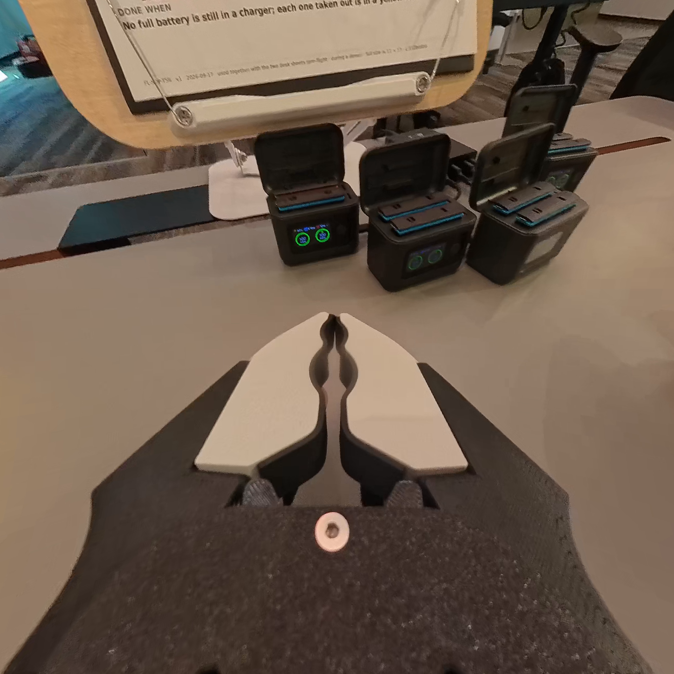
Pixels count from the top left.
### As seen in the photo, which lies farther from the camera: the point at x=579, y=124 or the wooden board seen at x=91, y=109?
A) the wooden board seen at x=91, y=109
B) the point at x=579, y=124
B

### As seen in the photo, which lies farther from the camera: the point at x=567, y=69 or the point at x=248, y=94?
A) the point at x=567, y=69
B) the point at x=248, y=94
A

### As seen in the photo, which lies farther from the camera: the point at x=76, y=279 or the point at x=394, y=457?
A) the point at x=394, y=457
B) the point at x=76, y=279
B

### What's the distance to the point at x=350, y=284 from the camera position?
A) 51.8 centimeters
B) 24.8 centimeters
B

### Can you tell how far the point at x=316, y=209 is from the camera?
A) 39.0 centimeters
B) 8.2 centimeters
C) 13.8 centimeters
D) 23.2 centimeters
D

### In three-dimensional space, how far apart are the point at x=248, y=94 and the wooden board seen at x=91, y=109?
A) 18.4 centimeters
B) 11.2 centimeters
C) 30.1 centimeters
B

